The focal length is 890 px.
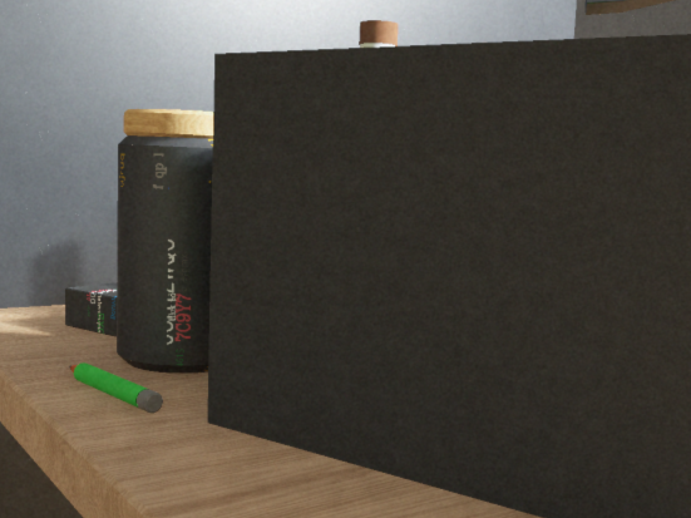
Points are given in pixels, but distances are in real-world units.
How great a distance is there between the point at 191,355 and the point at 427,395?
0.655 ft

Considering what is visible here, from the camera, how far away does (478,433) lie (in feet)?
1.089

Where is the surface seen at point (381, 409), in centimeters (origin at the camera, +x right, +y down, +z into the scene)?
(1.5, 6.1, 35.8)

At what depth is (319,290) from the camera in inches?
14.70

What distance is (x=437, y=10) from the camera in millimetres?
1173

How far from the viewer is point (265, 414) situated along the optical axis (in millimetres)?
397

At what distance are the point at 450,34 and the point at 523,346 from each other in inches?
36.88

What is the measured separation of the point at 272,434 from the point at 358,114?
0.479 ft

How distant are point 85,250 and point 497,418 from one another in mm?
718

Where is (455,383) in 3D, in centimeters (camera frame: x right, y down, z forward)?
(4.2, 4.7, 33.6)

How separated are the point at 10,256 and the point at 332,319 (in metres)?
0.644

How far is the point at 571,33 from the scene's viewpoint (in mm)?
1312

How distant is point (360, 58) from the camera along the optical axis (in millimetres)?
353

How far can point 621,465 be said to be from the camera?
0.981ft

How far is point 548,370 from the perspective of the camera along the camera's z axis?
1.027ft

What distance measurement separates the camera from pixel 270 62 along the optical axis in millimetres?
381

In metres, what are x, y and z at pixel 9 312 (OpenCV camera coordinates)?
(-0.252, 0.041, 0.676)
